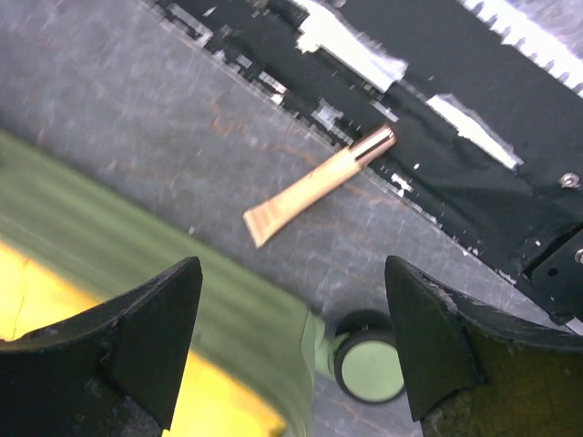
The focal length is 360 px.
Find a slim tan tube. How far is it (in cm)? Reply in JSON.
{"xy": [320, 184], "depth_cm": 24.5}
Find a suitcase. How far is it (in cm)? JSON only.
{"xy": [182, 246], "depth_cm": 28.0}
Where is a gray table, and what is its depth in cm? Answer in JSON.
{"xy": [118, 109], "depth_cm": 27.6}
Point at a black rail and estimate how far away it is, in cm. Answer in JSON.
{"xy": [437, 82], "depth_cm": 22.3}
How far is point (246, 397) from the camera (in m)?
0.236
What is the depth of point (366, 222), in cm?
26.6
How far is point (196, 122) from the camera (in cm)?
26.7
